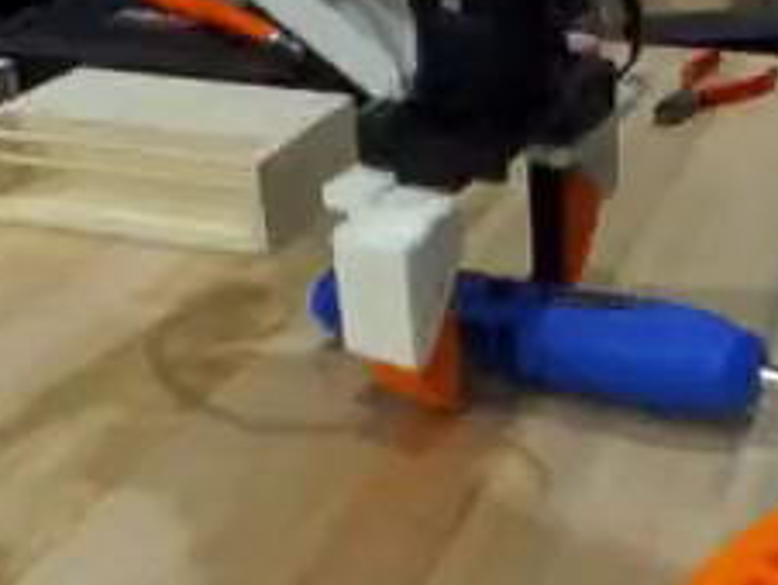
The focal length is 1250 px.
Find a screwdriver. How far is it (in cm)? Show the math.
Pixel: (600, 345)
Edge pixels: (621, 401), (636, 302)
Span in pixels = sqrt((636 - 621)**2 + (401 - 302)**2) = 100 px
Real span ~ 4.1 cm
Depth = focal length * real span / span in pixels = 1250 * 4.1 / 100 = 51.2 cm
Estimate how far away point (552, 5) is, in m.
0.451
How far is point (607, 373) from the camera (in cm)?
51.0
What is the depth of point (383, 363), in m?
0.506
